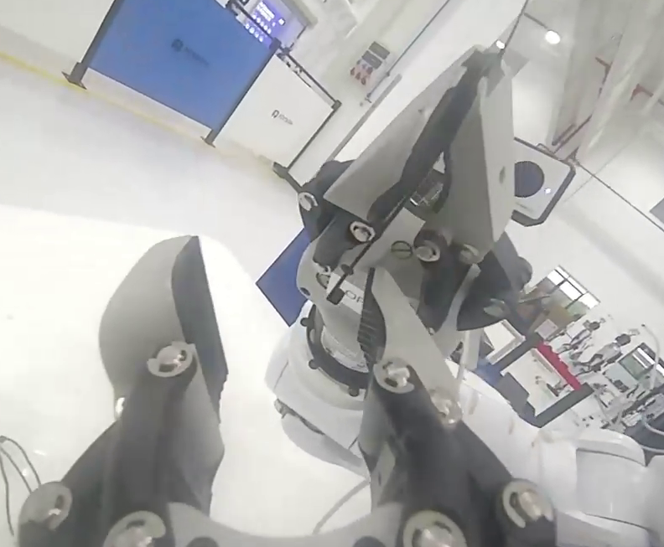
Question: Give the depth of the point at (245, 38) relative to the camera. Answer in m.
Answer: Roughly 3.597 meters.

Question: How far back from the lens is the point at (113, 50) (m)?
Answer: Roughly 2.907 meters from the viewpoint.

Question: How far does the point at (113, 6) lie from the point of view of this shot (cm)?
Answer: I'd say 268.9 centimeters.

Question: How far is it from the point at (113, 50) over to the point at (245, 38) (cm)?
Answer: Estimated: 120.0 centimeters.

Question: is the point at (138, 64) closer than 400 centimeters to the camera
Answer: yes

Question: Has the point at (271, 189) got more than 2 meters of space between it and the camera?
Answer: yes

